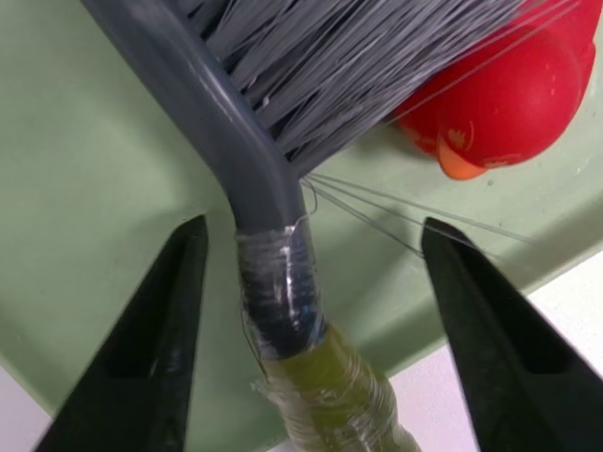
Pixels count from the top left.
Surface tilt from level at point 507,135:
23°
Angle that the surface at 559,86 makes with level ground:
22°
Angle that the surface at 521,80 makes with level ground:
12°
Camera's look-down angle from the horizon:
76°
